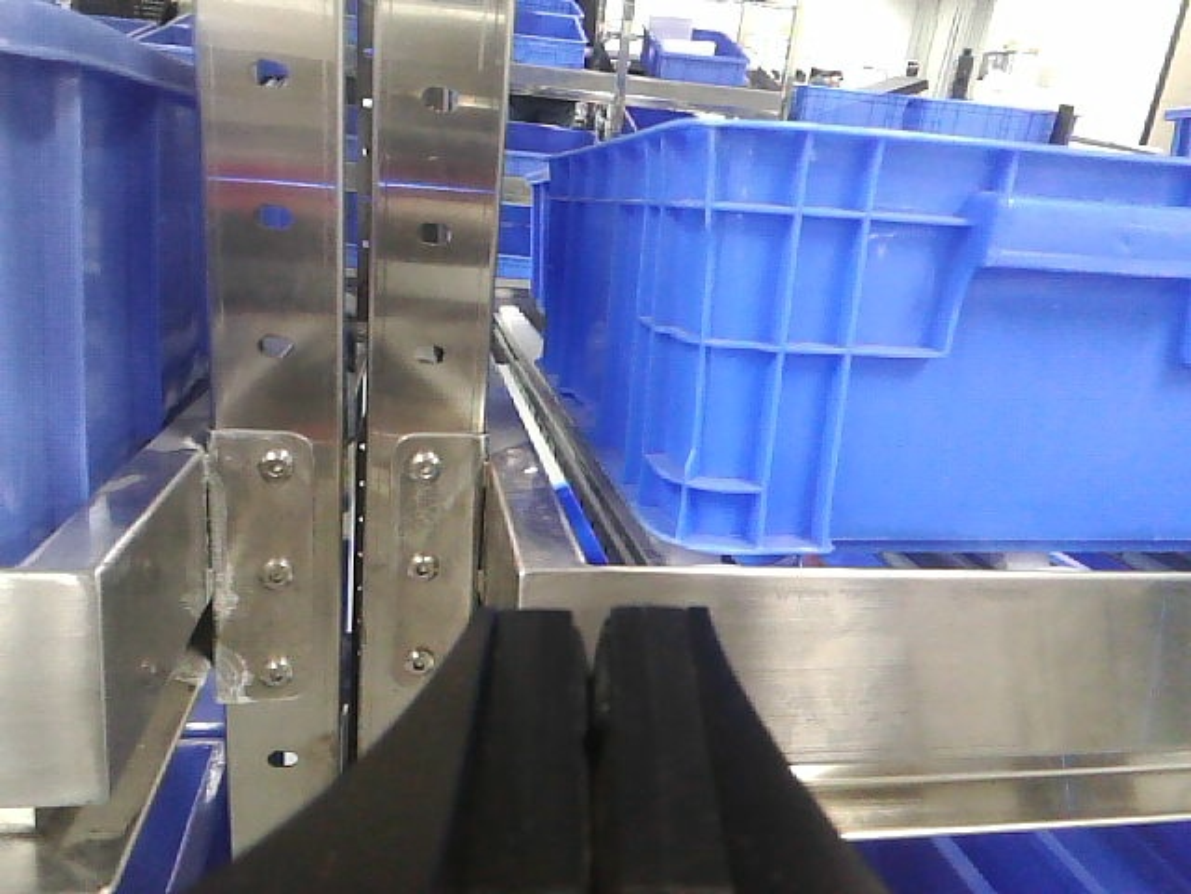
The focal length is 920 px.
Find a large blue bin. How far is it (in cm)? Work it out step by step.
Pixel: (875, 339)
Edges: (863, 131), (863, 546)
Size in pixels = 546 − 131 = 415 px
Physical size ≈ 17.6 cm
Distance = focal length × physical size / size in pixels = 920 × 17.6 / 415 = 39.0 cm
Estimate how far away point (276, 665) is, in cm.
42.4
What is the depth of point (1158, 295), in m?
0.38
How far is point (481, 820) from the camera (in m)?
0.07
